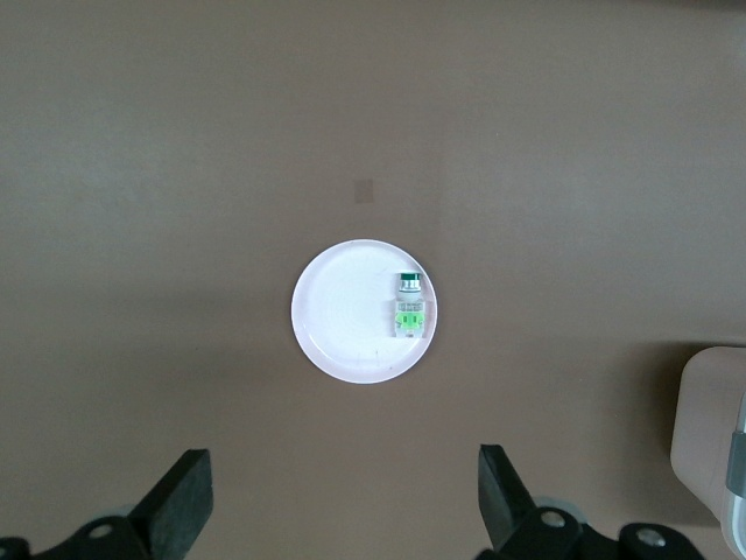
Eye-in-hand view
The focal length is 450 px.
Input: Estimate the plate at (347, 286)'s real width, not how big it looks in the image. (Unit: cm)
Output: approx. 18.4 centimetres
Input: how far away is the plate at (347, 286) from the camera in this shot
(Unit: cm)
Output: approx. 58.2 centimetres
